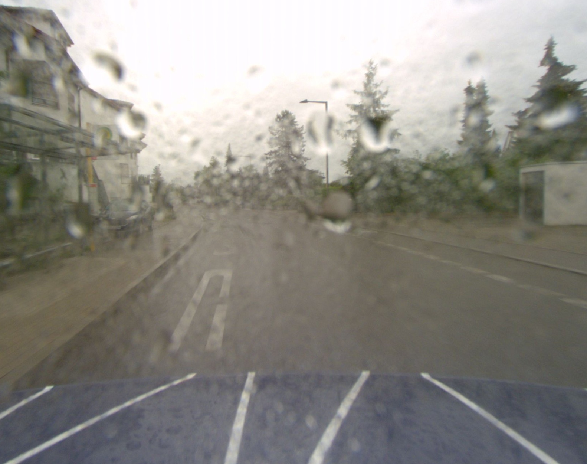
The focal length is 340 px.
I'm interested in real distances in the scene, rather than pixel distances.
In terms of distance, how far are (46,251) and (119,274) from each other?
4.71 feet

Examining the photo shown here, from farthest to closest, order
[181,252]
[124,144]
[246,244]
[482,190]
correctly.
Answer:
[124,144] → [482,190] → [246,244] → [181,252]

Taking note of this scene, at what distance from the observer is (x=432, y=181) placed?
21964mm

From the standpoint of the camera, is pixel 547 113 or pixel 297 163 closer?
pixel 547 113

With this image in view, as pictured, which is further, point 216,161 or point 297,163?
point 216,161

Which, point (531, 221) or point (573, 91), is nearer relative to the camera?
point (531, 221)

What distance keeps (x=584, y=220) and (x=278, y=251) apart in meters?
12.5

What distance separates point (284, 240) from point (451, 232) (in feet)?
20.5

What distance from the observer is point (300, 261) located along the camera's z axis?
8.86m

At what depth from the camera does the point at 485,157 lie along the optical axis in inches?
1481

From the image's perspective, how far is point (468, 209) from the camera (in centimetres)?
2180

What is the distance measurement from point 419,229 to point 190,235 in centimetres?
971

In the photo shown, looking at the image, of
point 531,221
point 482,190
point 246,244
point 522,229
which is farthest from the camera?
point 482,190

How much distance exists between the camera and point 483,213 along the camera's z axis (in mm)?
21654

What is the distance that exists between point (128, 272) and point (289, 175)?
41.9 m

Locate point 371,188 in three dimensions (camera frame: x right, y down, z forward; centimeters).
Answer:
(498, -299, 2328)

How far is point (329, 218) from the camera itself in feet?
76.6

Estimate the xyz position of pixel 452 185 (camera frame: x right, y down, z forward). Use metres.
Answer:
(9.39, -2.93, 21.74)

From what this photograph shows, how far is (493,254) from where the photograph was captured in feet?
29.3

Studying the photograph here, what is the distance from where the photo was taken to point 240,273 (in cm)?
750

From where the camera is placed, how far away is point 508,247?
9912 millimetres

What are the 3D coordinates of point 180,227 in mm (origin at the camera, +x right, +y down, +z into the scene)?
(-6907, -293, 19566)

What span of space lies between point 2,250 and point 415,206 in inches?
853
